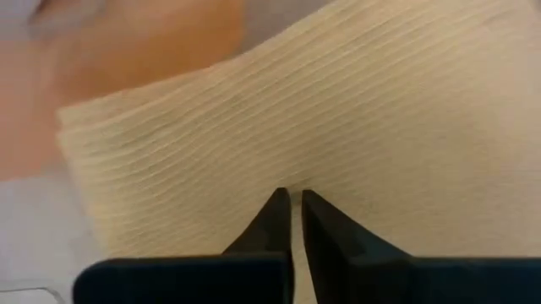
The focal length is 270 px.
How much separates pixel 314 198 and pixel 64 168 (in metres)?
0.152

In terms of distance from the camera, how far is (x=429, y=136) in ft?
0.387

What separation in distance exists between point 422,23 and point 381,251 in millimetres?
101

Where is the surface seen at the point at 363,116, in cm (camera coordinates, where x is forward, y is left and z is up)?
(12.0, -4.0, 1.6)

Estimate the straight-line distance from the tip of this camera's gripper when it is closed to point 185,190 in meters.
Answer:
0.059

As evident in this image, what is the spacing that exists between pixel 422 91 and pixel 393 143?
2.5 cm

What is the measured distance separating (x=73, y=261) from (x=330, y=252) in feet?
0.561

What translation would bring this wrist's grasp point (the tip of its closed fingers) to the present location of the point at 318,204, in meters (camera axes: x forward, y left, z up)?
(-0.021, -0.004, 0.002)

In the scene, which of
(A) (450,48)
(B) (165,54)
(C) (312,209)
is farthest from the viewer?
(B) (165,54)

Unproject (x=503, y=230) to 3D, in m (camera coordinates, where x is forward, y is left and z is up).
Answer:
(0.119, -0.102, -0.034)

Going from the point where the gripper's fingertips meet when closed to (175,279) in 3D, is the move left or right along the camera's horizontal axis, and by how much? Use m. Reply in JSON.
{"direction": "left", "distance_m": 0.023}

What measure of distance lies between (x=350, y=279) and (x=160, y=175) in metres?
0.106

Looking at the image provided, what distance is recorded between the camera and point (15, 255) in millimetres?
166

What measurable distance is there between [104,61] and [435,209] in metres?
0.190

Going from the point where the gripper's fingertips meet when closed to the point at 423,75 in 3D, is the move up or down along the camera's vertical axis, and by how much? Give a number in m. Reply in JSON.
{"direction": "up", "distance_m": 0.051}

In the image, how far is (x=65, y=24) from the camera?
155 mm

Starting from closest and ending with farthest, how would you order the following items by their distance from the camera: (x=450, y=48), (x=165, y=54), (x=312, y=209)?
1. (x=312, y=209)
2. (x=450, y=48)
3. (x=165, y=54)

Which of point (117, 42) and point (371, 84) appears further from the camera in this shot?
point (117, 42)

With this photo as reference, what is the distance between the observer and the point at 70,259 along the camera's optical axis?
0.540ft

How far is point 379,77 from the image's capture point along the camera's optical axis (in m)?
0.117

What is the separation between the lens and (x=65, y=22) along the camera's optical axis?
0.155 meters

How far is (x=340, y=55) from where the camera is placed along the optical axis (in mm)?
118

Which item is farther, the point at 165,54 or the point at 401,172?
the point at 165,54

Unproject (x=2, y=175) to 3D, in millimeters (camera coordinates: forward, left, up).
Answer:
(162, 161, -13)

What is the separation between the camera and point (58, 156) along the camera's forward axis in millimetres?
160

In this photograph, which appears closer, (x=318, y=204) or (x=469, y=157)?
(x=318, y=204)

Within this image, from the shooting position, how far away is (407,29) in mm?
115
